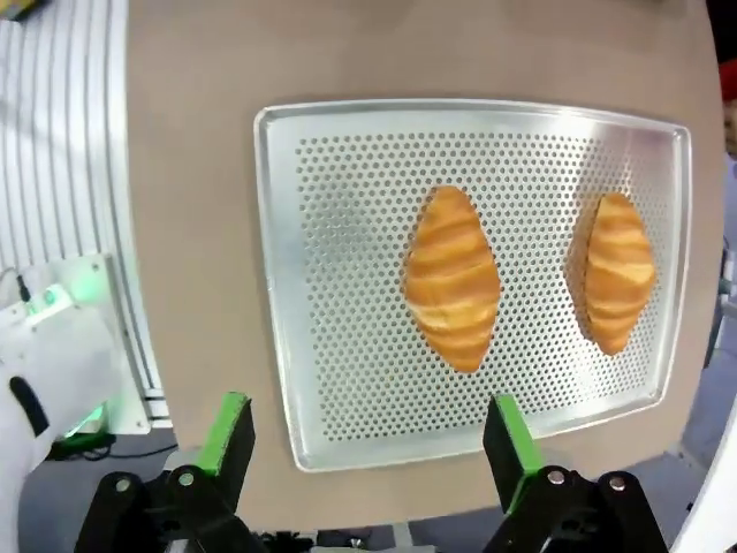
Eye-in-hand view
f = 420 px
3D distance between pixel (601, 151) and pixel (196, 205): 34.6 cm
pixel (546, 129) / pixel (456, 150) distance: 8.3 cm
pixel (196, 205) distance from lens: 30.0 cm
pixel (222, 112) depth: 28.5 cm
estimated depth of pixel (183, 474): 8.7 cm
